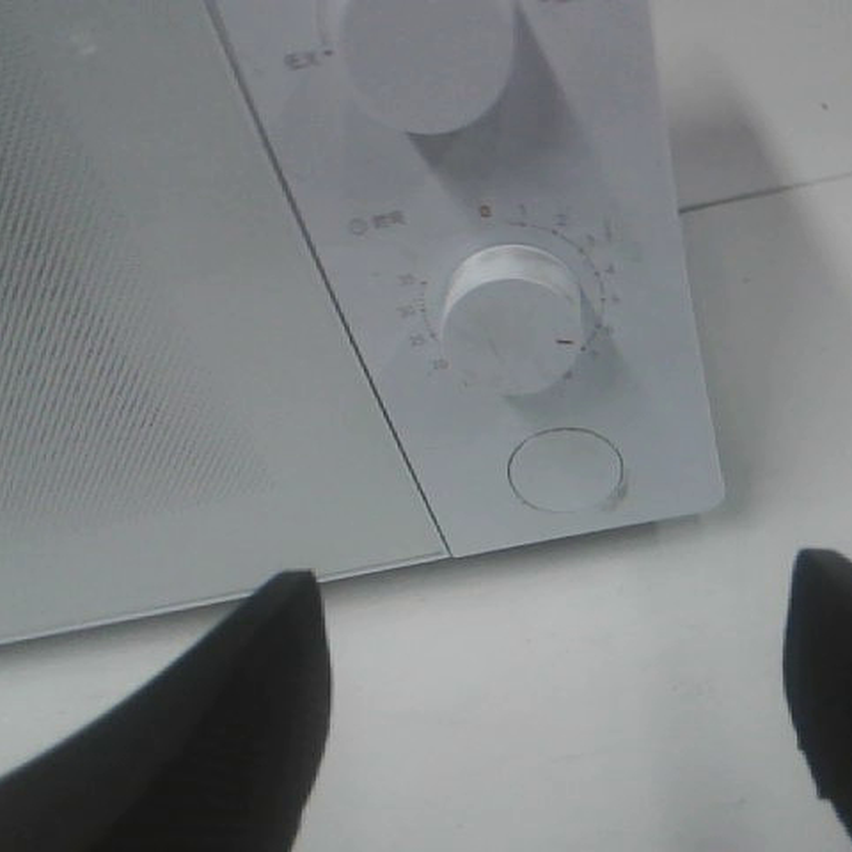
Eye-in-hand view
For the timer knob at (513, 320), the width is 4 cm.
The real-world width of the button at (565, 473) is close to 4 cm.
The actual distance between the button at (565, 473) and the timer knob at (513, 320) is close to 7 cm.
